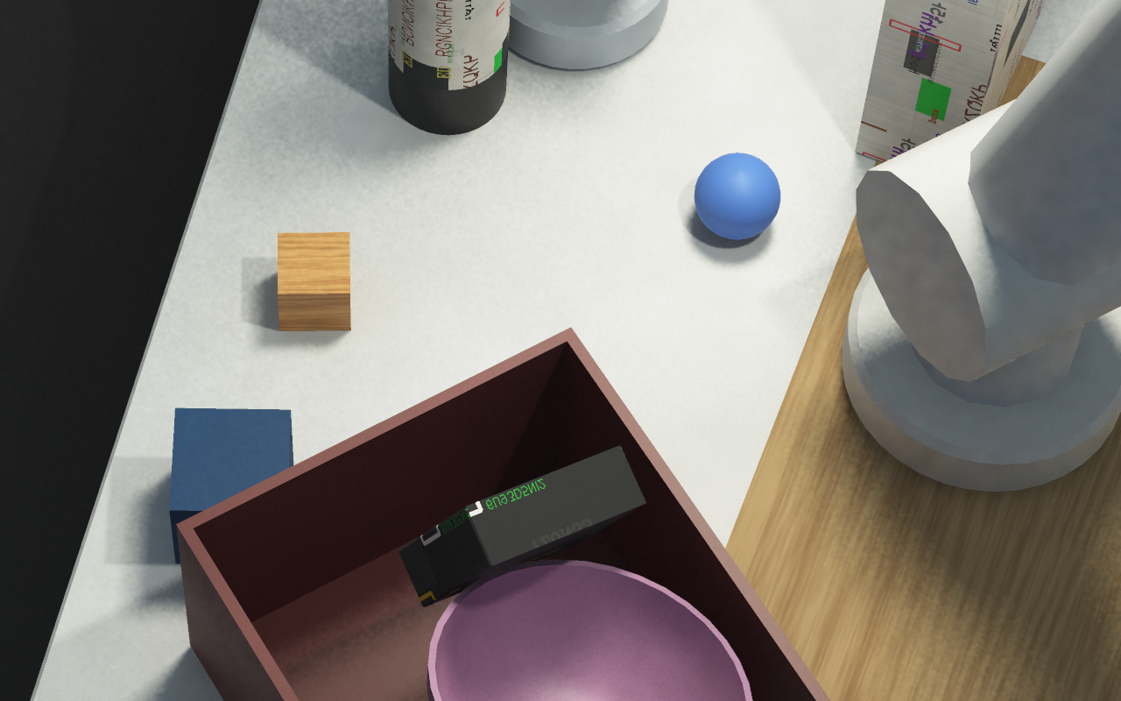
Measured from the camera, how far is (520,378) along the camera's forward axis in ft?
5.206

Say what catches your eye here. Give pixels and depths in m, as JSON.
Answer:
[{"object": "box", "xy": [522, 525], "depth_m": 1.487}]

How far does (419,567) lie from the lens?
1530 mm

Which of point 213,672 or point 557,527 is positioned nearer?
point 557,527

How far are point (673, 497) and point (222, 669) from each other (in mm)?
220

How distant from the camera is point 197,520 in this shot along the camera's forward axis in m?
1.529

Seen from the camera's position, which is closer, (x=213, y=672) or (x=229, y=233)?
(x=213, y=672)

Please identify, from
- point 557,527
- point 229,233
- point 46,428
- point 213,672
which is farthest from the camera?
point 46,428

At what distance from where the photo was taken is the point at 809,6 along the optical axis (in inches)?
72.08

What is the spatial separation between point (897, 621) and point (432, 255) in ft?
0.971

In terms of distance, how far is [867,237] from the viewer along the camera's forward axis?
1.628m

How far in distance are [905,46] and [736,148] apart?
0.410ft

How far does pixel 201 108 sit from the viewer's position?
7.964ft

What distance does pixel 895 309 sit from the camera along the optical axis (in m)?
1.635

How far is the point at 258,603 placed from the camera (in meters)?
1.623

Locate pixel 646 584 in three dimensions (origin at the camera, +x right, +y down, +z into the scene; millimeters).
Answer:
(37, 102, 1532)

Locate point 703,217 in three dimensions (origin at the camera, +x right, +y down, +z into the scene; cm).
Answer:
(7.0, -6.5, 173.7)

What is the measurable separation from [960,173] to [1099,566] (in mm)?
226
